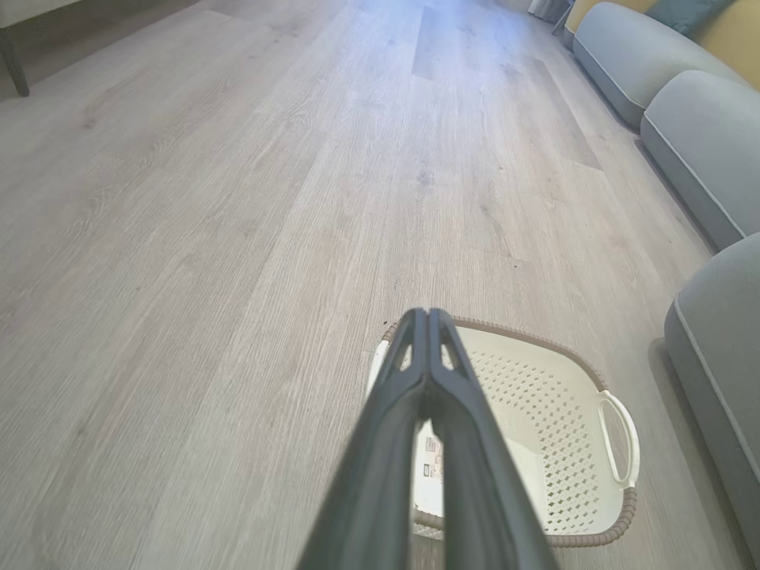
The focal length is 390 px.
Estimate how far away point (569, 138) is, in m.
1.54
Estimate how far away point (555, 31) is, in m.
3.04
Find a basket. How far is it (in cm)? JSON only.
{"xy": [551, 398], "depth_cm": 55.7}
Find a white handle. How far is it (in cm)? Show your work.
Position in the image: (628, 480)
Endpoints: (611, 394), (630, 486)
Apparent size = sqrt((630 - 611)^2 + (486 - 394)^2) = 94 px
Real size ≈ 10.4 cm
Depth = focal length * real size / apparent size = 390 * 10.4 / 94 = 43.1 cm
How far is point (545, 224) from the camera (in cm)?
103.8
